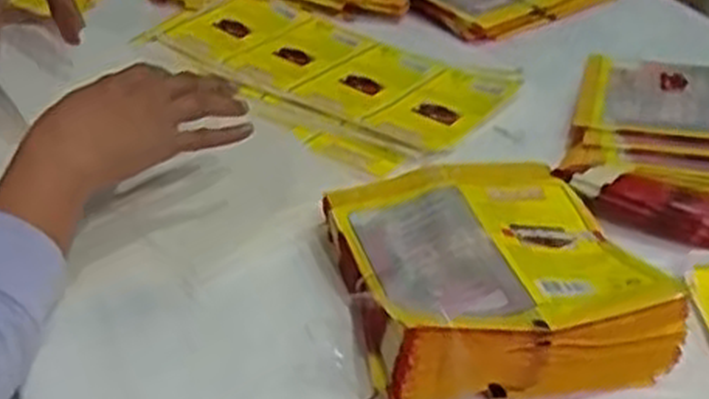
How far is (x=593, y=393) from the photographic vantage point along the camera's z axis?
1.818 ft

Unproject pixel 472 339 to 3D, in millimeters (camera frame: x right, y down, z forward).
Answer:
(67, 79, 525)

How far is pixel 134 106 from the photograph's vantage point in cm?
61.6

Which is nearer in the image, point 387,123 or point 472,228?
point 472,228

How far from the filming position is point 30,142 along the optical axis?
0.572 m

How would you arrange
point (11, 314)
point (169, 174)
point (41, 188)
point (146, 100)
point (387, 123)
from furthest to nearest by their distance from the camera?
point (387, 123) → point (169, 174) → point (146, 100) → point (41, 188) → point (11, 314)

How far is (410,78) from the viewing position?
857 mm

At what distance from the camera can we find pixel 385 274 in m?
0.592

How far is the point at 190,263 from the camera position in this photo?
25.38 inches

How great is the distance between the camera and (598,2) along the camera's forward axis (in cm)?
99.5

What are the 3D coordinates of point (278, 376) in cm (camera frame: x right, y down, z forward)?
(-4.5, 10.5, 55.3)

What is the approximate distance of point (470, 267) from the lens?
0.582 m

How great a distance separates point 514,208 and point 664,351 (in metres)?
0.144

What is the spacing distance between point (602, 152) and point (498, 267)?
19.6 cm

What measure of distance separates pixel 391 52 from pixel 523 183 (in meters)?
0.280

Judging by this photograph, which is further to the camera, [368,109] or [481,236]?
[368,109]

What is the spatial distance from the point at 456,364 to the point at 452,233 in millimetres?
105

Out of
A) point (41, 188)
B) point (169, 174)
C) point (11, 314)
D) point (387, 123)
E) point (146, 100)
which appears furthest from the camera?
point (387, 123)

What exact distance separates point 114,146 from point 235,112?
13.1 centimetres

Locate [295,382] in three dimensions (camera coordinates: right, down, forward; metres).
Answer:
(-0.035, 0.109, 0.551)

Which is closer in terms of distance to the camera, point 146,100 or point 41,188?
point 41,188

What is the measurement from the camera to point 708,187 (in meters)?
0.684

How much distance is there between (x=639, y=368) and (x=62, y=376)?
344 mm
